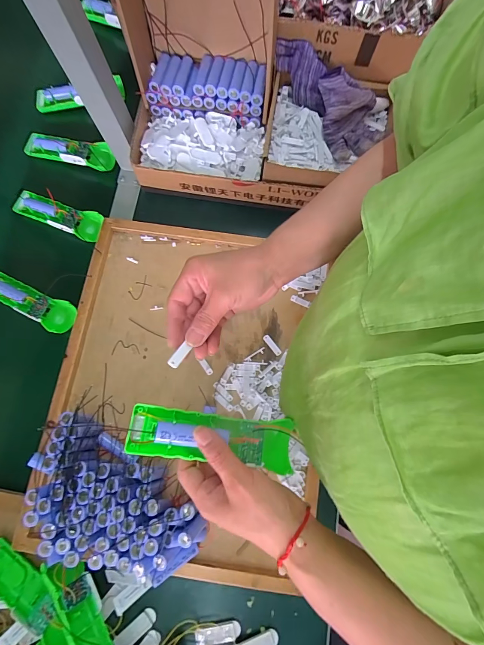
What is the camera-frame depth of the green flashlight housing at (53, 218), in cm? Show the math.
Opposite edges: (15, 201), (101, 230)
Actual span parallel to the image plane ~ 15.8 cm
Span in the image = sqrt((101 - 15)**2 + (230 - 201)**2) = 91 px
Focal length ~ 320 px
Depth = focal length * actual span / span in the image = 320 * 15.8 / 91 = 55.6 cm
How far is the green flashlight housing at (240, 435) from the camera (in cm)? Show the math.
Opposite edges: (128, 431), (289, 447)
Actual span parallel to the image plane ~ 15.1 cm
Span in the image = sqrt((289 - 128)**2 + (447 - 431)**2) = 162 px
Depth = focal length * actual span / span in the image = 320 * 15.1 / 162 = 29.8 cm
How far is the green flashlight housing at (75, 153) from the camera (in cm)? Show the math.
Opposite edges: (27, 141), (116, 160)
Actual span parallel to the image plane ~ 16.8 cm
Span in the image = sqrt((116 - 27)**2 + (160 - 141)**2) = 91 px
Depth = focal length * actual span / span in the image = 320 * 16.8 / 91 = 59.1 cm
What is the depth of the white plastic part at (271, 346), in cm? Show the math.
Opposite edges: (264, 335), (280, 355)
Actual span parallel to the image plane ~ 3.9 cm
Span in the image = sqrt((280 - 264)**2 + (355 - 335)**2) = 26 px
Depth = focal length * actual span / span in the image = 320 * 3.9 / 26 = 48.0 cm
